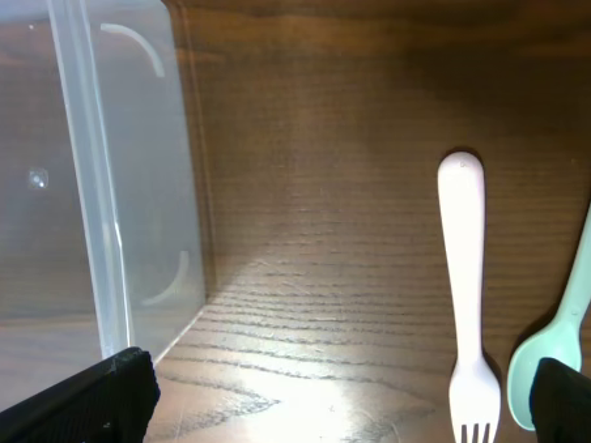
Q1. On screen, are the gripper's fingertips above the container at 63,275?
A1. no

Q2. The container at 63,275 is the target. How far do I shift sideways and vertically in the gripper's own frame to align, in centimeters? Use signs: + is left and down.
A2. (15.4, 4.8)

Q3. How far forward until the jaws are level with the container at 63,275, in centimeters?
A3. 13.2

